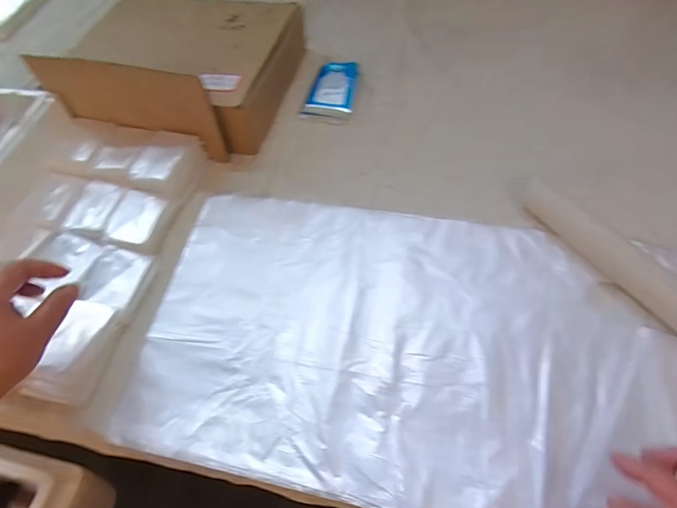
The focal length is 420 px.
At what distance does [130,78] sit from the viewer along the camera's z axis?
498mm

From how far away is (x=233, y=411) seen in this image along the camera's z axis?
398 millimetres

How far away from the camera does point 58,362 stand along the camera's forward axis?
0.404 metres

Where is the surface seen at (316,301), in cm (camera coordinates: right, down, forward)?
(-2.5, 5.1, 45.5)

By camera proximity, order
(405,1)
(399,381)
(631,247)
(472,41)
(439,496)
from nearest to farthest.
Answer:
(439,496) < (399,381) < (631,247) < (472,41) < (405,1)

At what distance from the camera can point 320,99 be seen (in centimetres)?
60.1

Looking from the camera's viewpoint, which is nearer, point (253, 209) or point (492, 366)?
point (492, 366)

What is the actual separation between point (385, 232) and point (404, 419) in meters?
0.205

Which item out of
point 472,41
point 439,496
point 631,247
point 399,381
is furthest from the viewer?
point 472,41

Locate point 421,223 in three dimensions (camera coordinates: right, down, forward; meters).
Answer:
(0.096, -0.035, 0.497)

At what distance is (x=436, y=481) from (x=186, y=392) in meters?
0.243

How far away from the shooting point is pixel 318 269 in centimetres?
47.5

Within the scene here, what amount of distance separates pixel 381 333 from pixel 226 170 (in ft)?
0.982

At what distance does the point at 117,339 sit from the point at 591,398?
462 millimetres

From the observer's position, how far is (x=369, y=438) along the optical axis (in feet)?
1.241

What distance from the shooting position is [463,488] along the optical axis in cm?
35.6

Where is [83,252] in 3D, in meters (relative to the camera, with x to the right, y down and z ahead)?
(-0.300, -0.002, 0.483)

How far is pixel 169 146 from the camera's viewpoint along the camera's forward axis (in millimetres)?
539

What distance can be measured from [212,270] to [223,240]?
0.040 meters

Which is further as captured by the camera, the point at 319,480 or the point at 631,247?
the point at 631,247

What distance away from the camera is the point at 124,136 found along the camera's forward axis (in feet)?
1.839

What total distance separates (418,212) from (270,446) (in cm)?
30.3
